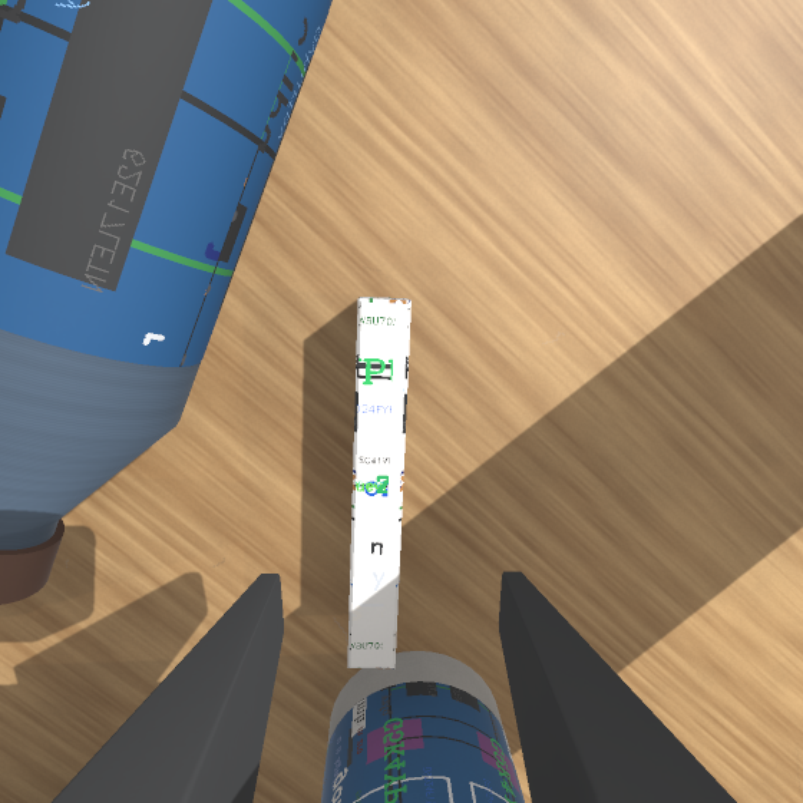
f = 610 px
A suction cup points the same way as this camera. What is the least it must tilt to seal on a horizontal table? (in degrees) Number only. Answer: 11
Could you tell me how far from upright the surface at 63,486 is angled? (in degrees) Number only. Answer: 33
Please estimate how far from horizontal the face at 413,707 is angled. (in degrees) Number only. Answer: 90
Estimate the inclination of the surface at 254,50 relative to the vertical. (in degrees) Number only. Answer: 32
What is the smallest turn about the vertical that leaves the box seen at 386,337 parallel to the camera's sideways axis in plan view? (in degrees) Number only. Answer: 88
